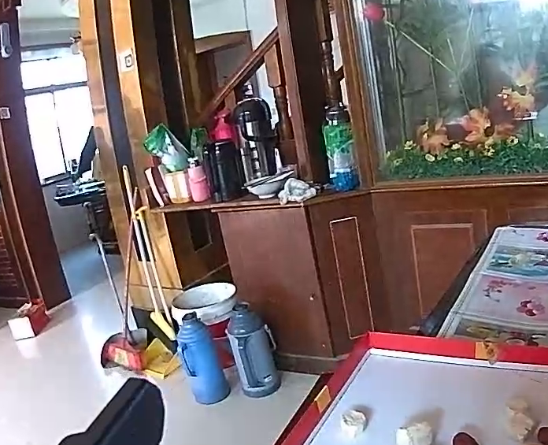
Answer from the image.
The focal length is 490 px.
**what depth is the surface at (257, 167) at**
~2.03 m

**Estimate the distance between the camera and the surface at (423, 195).**
~1.63 m

**The surface at (7, 199) and the surface at (138, 12): which is further from the camera?**
the surface at (7, 199)

**Farther one, the surface at (449, 415) or the surface at (378, 167)?**
the surface at (378, 167)

**At what distance from the camera does the surface at (111, 87) appear?**
~2.22 m

